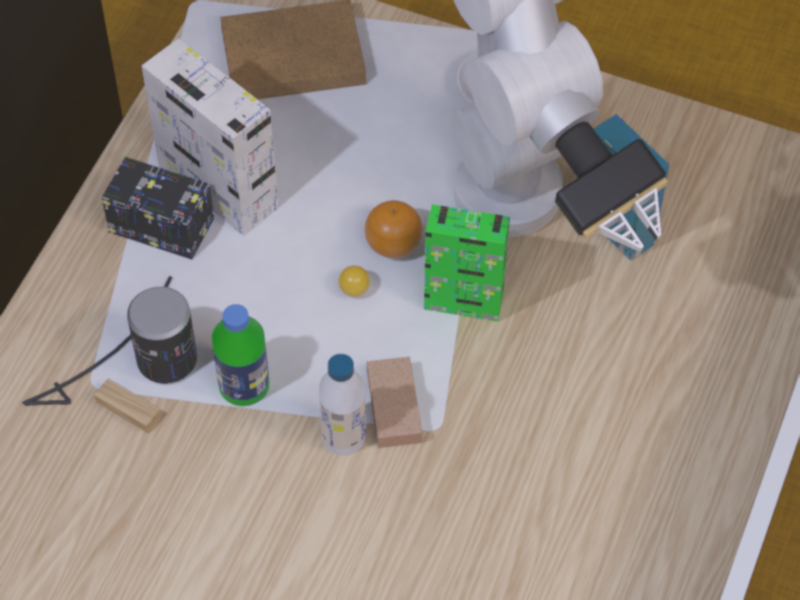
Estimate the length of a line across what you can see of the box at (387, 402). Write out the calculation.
True size ~ 5.2 cm
Edge pixels: (372, 405), (416, 398)
Apparent size = sqrt((416 - 372)**2 + (405 - 398)**2) = 45 px
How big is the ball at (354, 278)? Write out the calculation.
True size ~ 3.8 cm
Edge pixels: (354, 265), (354, 296)
Apparent size = 296 - 265 = 31 px
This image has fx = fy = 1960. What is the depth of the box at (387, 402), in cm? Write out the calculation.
Depth = focal length * true size / apparent size = 1960 * 5.2 / 45 = 226.5 cm
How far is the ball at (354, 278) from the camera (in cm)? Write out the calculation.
Depth = focal length * true size / apparent size = 1960 * 3.8 / 31 = 240.3 cm
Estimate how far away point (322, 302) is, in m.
2.432
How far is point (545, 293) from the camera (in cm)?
244.1
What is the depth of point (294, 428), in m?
2.335
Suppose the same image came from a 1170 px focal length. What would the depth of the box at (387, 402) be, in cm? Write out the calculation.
Depth = focal length * true size / apparent size = 1170 * 5.2 / 45 = 135.2 cm
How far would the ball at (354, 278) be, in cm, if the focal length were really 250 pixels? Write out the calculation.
Depth = focal length * true size / apparent size = 250 * 3.8 / 31 = 30.6 cm
